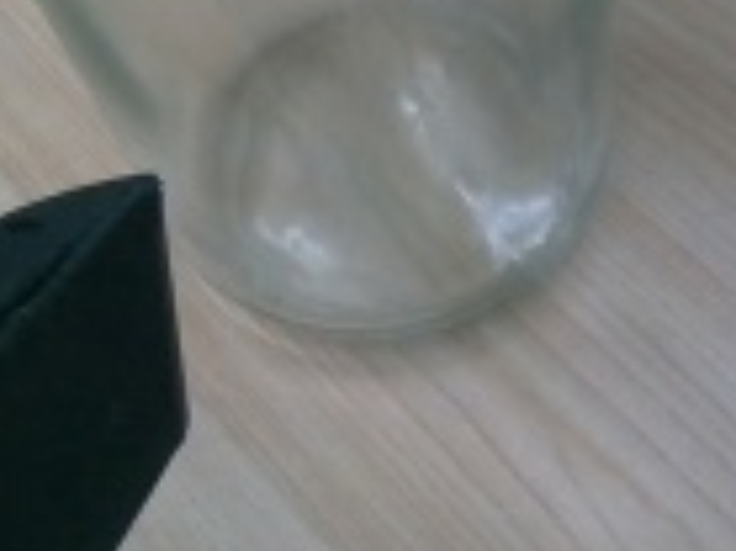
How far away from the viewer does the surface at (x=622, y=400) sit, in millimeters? about 186 millimeters
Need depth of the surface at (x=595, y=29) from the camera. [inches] about 6.5 inches
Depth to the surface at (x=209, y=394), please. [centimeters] about 19.8 centimeters
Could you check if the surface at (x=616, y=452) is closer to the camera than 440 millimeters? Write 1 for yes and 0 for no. 1
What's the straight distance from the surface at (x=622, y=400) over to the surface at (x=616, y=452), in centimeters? about 0.9 centimeters
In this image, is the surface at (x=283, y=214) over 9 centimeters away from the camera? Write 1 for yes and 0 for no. 1
